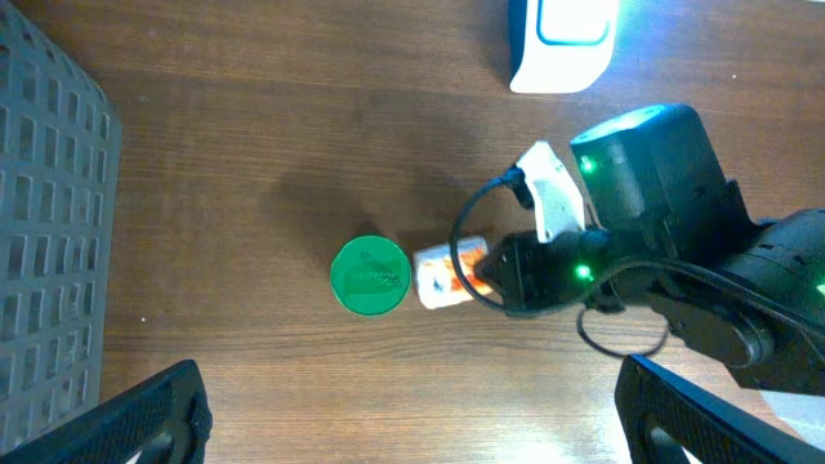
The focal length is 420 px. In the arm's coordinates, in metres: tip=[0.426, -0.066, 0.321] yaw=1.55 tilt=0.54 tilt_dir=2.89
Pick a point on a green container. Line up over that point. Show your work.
Green container: pixel (370, 272)
Spot straight below the gripper: (370, 294)
Offset right in the image ~ 0.000 m
Offset up in the image ~ 0.017 m
Image right, in the arm's axes = (cos(yaw), sin(yaw)) = (cos(1.55), sin(1.55)) = (0.021, 1.000)
Image up, in the arm's axes = (-sin(yaw), cos(yaw)) = (-1.000, 0.021)
Move = offset right * image right + offset up * image up = 0.000 * (0.021, 1.000) + 0.017 * (-1.000, 0.021) = (-0.017, 0.000) m
New position = tip + move = (0.426, -0.066) + (-0.017, 0.000) = (0.409, -0.066) m
Length of the move = sqrt((-0.017)**2 + 0.000**2) = 0.017 m
Lined up to begin with (within 0.02 m)? 0.017 < 0.02, so yes
